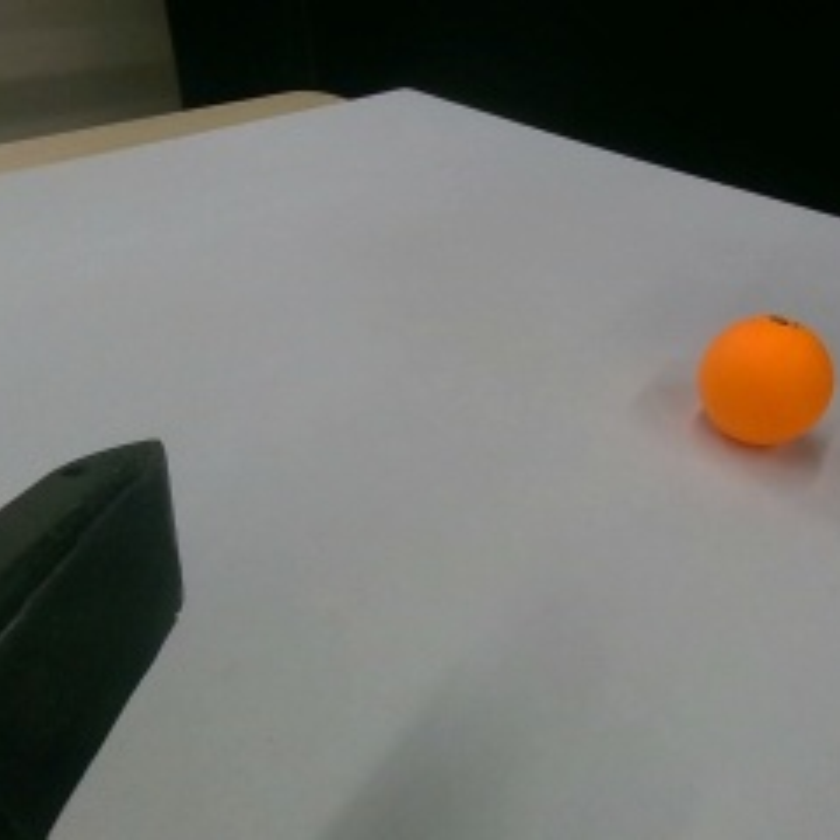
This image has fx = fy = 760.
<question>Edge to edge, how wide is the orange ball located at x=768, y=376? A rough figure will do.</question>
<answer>38 mm</answer>
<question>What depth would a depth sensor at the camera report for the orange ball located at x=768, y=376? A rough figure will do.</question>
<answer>221 mm</answer>
